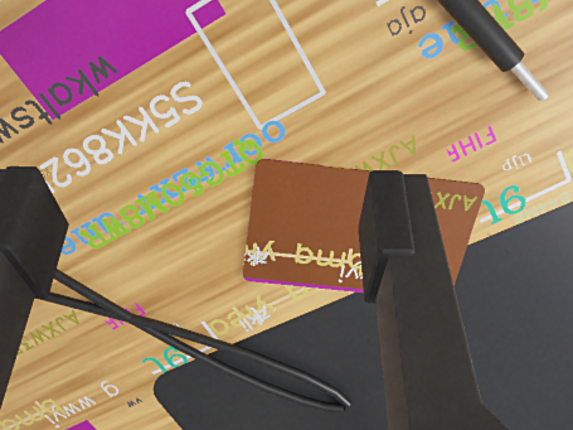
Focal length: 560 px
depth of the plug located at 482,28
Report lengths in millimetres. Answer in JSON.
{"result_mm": 172}
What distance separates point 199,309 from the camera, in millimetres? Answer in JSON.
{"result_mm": 234}
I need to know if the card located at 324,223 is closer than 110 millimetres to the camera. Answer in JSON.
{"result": false}
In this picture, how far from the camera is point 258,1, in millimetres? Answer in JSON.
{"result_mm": 175}
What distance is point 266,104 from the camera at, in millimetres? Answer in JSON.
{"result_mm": 191}
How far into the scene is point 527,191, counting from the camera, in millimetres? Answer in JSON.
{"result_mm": 210}
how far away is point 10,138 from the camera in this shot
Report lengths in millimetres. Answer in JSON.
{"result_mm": 195}
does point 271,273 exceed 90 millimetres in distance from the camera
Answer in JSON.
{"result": true}
